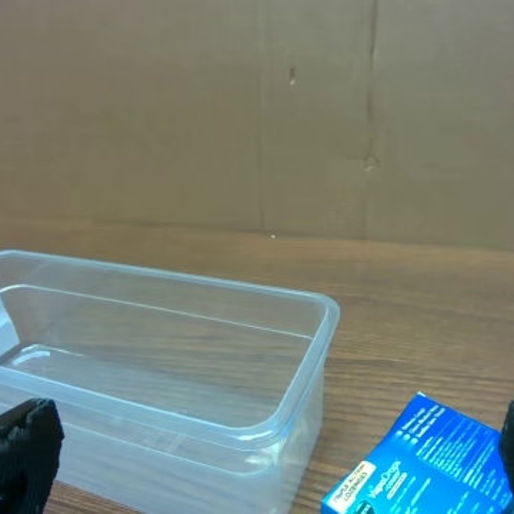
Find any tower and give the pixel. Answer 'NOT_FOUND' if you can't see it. NOT_FOUND
How far do I shift left or right to line up with the blue box seen at 421,464? A rough figure will do. Tell me briefly. Answer 'NOT_FOUND' if you can't see it. Should be 8 cm right.
